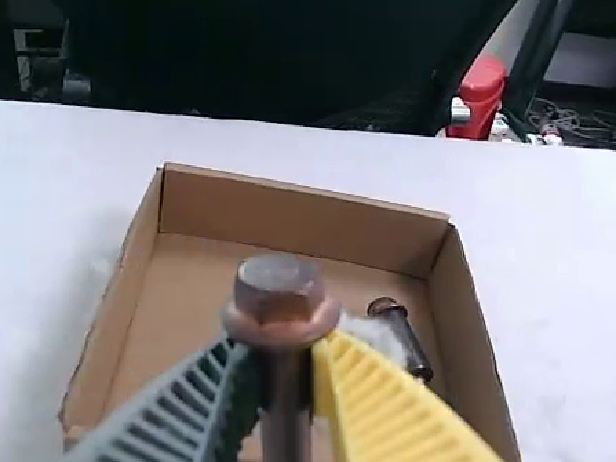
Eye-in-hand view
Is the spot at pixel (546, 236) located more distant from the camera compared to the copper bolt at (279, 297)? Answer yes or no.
Yes
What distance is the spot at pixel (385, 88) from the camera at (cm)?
Approx. 70.7 cm
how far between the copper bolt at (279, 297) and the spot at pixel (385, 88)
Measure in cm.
Approx. 62.8 cm
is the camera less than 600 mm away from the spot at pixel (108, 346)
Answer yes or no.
Yes
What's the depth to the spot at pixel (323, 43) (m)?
Approx. 0.642 m
